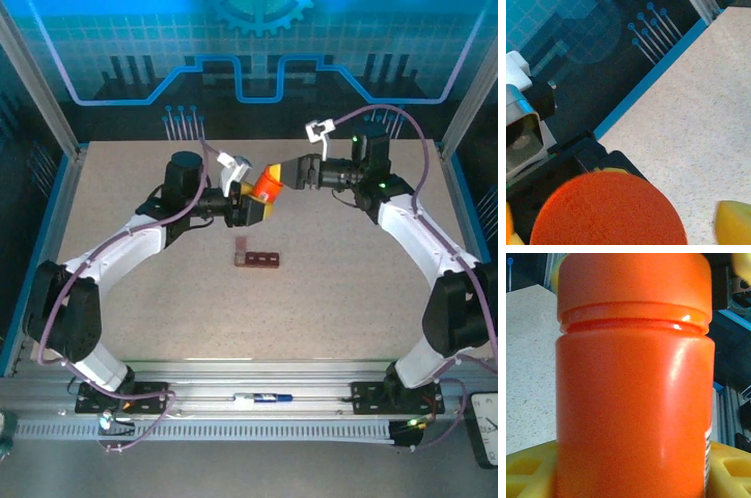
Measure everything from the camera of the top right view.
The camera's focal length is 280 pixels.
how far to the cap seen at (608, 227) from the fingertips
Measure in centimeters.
0.5 centimeters in a straight line.
